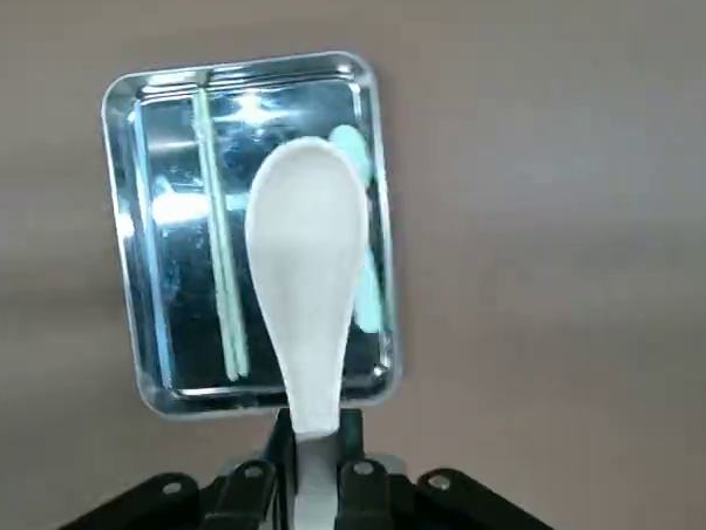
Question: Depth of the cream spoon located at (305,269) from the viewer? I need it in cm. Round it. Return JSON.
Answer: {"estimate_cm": 14}

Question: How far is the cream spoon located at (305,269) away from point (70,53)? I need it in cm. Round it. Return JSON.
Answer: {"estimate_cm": 35}

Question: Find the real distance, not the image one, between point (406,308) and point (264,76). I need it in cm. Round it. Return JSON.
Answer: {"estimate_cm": 21}

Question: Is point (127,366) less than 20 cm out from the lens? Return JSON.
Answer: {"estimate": false}

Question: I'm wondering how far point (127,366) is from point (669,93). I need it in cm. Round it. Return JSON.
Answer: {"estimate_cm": 48}

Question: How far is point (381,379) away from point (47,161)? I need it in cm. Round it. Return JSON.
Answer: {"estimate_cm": 32}

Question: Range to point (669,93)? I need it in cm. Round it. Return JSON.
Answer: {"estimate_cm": 34}

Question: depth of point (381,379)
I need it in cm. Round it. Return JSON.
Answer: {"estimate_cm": 37}

